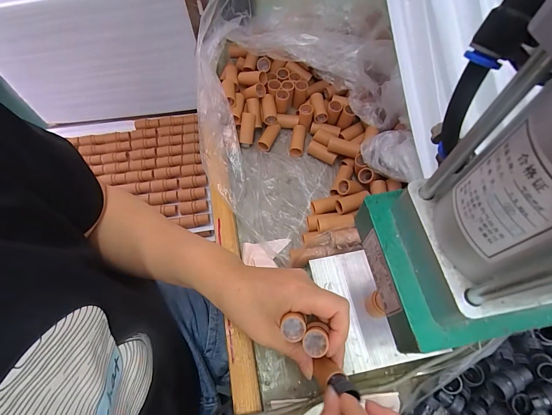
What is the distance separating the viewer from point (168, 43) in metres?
0.671

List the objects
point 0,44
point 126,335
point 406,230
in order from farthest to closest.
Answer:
point 0,44
point 126,335
point 406,230

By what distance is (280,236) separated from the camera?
0.420m

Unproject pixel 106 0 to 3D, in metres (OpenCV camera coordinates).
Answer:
(-0.334, -0.408, 0.607)

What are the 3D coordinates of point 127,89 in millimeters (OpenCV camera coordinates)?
(-365, -290, 761)

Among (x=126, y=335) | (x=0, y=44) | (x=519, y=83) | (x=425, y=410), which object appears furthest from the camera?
(x=0, y=44)

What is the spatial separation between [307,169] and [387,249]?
11.82 inches

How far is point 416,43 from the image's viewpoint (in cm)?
32.4

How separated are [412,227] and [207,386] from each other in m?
0.355

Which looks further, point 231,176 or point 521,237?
point 231,176

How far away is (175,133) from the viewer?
720 millimetres

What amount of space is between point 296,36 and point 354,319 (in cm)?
36.6

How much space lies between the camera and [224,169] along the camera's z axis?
1.412 ft

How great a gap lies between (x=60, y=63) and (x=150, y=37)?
0.224m

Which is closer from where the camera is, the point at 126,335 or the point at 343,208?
the point at 126,335

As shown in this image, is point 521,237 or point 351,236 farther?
point 351,236

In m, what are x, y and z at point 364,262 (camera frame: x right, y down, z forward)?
(0.101, 0.063, 0.352)

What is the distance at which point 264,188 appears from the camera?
0.453 m

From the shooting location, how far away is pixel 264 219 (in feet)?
1.418

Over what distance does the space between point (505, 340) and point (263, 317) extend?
0.816 ft

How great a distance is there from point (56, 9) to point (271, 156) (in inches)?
21.60

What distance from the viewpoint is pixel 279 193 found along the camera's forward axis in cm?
45.2

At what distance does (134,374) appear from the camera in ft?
0.871
